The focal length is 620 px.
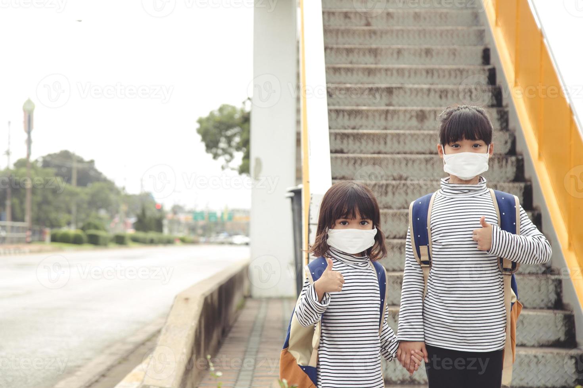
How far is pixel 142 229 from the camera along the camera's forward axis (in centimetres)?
6588

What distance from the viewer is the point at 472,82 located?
612 centimetres

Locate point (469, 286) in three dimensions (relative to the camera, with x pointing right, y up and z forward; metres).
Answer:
(0.71, -0.37, 2.46)

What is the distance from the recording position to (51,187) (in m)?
55.0

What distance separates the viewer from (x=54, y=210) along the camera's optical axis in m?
55.5

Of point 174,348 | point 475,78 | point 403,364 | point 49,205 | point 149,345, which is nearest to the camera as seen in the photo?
point 403,364

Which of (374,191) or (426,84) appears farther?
(426,84)

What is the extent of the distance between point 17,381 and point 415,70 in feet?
15.5

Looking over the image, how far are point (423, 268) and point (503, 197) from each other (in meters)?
0.44

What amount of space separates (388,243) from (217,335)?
6.86 feet

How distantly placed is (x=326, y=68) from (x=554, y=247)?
309 cm

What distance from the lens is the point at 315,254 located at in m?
2.45

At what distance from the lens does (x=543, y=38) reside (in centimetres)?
484

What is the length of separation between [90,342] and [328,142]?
438 cm

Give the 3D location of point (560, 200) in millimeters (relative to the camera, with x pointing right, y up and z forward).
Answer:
(1921, -47, 4398)

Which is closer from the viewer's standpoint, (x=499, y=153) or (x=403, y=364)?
(x=403, y=364)

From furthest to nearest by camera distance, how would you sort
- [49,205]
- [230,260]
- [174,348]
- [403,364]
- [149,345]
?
[49,205]
[230,260]
[149,345]
[174,348]
[403,364]

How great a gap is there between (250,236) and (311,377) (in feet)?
28.4

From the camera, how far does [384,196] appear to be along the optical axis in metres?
5.07

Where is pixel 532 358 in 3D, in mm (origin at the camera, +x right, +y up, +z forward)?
(1494, -1020, 3818)

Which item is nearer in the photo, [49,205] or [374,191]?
[374,191]

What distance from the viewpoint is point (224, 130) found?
74.8 ft

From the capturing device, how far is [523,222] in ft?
8.35
